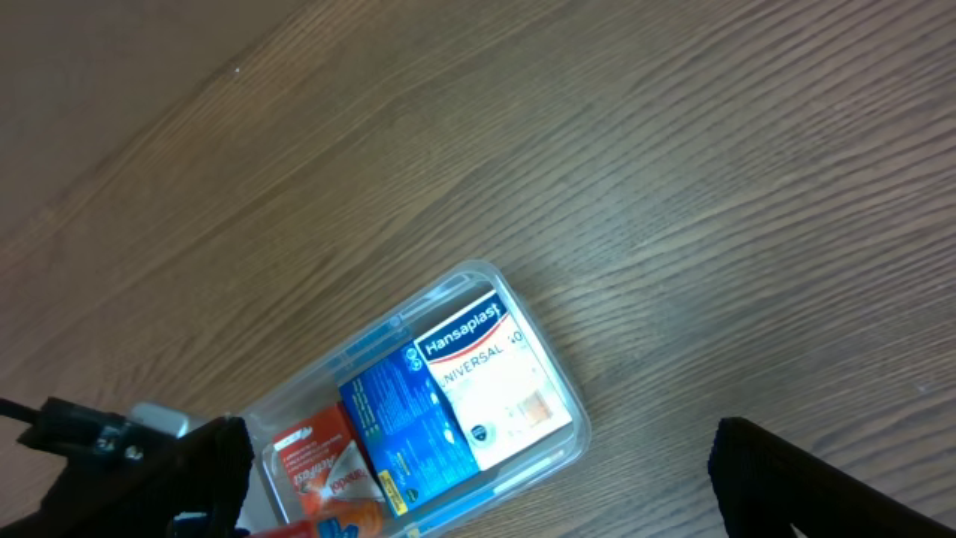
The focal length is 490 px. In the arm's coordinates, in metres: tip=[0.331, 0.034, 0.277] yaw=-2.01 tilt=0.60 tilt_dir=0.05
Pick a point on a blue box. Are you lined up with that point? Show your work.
Blue box: at (393, 396)
Going straight down, the gripper lands at: (592, 348)
Error right in the image: about -0.149 m
Error up in the image: about -0.039 m
Image right, in the arm's axes = (cos(yaw), sin(yaw)) = (cos(-2.01), sin(-2.01)) = (-0.425, -0.905)
Image up, in the arm's axes = (-sin(yaw), cos(yaw)) = (0.905, -0.425)
Move = error right * image right + error up * image up = -0.149 * (-0.425, -0.905) + (-0.039) * (0.905, -0.425) = (0.028, 0.151) m
Goal = tip + move = (0.331, 0.034) + (0.028, 0.151) = (0.359, 0.185) m
Distance to move = sqrt(0.028^2 + 0.151^2) = 0.154 m
Lined up (within 0.02 m)? 0.154 >= 0.02, so no
